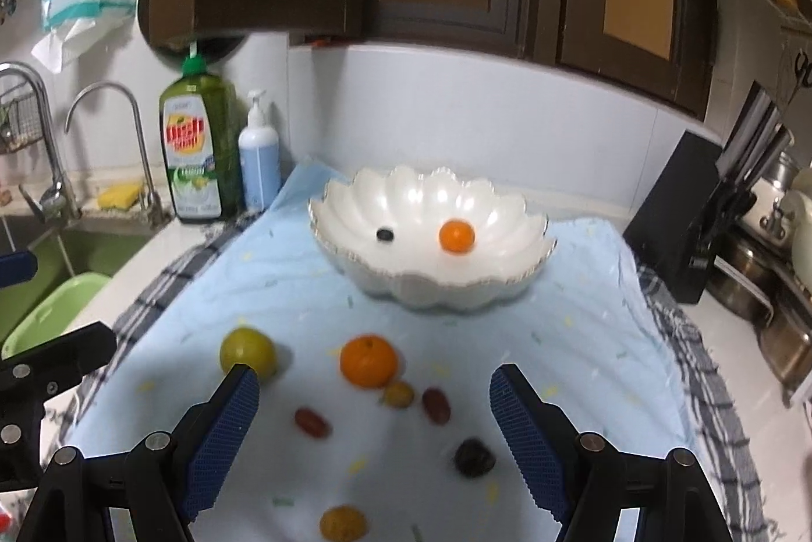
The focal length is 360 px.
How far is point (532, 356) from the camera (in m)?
0.308
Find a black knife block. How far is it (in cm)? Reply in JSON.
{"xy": [665, 231], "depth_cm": 39.1}
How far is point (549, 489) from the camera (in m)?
0.065
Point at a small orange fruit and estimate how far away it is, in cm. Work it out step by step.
Pixel: (368, 356)
Opposite edges: (339, 361), (398, 361)
Size in the image = 398 - 339 = 59 px
Physical size: about 4.6 cm
Depth = focal length * physical size / size in the image = 360 * 4.6 / 59 = 28.1 cm
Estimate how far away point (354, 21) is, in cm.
42.5
